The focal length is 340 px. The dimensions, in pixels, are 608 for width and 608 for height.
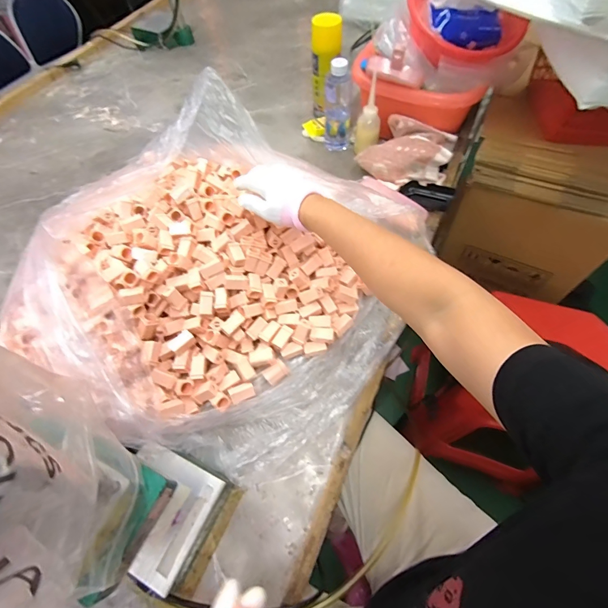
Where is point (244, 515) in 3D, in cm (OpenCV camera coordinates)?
(-7.7, 27.3, 43.7)

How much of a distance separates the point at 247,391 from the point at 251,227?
10.30 inches

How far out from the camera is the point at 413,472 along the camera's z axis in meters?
0.52

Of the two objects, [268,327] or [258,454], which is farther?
[268,327]

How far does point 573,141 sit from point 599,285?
0.84 m

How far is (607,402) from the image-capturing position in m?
0.22

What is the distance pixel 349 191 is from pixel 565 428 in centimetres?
41.7

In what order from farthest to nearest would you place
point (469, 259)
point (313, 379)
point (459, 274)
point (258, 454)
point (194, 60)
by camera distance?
point (194, 60) > point (469, 259) > point (313, 379) > point (258, 454) > point (459, 274)

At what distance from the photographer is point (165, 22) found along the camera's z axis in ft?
3.50

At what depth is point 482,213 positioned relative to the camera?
758 millimetres

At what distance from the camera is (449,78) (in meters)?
0.65

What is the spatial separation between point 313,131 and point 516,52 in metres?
0.44

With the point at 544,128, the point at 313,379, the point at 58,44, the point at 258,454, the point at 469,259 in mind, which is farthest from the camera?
the point at 58,44

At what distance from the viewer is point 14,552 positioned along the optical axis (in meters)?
0.15

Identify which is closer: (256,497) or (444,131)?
(256,497)

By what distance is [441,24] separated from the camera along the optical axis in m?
0.64

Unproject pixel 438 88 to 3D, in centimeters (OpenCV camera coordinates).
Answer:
(27.3, -43.9, 68.7)

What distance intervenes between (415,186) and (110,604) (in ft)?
2.61

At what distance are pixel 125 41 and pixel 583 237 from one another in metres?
1.43

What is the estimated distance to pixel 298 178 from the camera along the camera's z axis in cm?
50.2

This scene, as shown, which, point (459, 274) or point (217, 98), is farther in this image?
point (217, 98)

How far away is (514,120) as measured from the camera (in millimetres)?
699

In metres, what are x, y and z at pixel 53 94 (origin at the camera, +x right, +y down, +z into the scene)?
(-0.731, -0.610, 0.987)
